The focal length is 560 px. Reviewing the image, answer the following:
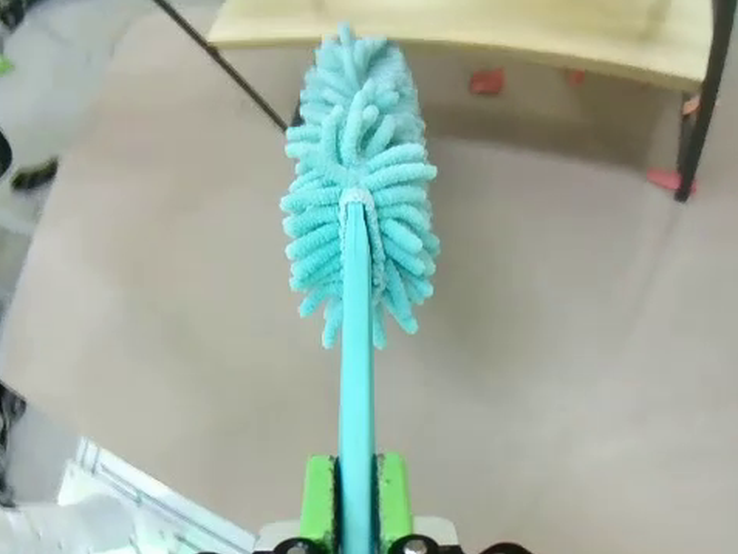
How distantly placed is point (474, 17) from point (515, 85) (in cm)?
17.3

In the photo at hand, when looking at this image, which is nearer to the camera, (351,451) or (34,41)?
(351,451)

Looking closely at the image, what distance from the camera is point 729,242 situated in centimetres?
40.4

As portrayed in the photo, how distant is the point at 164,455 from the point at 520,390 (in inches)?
14.30

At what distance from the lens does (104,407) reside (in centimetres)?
58.3

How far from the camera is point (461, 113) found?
528 millimetres

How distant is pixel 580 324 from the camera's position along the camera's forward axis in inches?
17.05

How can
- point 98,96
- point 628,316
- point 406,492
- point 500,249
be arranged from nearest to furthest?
point 406,492, point 628,316, point 500,249, point 98,96

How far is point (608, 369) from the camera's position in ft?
1.360

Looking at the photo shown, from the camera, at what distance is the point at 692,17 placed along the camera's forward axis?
11.83 inches

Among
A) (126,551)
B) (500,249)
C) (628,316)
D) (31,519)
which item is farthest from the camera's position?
(126,551)

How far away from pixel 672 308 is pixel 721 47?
0.744 feet

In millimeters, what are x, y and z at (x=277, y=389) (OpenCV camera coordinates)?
(-85, 105, 512)

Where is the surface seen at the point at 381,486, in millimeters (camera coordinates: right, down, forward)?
(3, 50, 128)

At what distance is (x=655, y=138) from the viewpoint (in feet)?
1.482

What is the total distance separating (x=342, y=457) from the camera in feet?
0.457

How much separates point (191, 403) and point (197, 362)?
0.139 feet

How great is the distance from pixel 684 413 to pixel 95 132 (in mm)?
799

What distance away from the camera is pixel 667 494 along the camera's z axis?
0.368 m

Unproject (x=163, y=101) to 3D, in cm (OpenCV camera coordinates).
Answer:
(-27.0, -24.0, 69.1)

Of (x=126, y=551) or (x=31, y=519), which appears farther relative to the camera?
(x=126, y=551)

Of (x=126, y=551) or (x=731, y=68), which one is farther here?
(x=126, y=551)

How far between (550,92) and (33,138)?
8.716ft
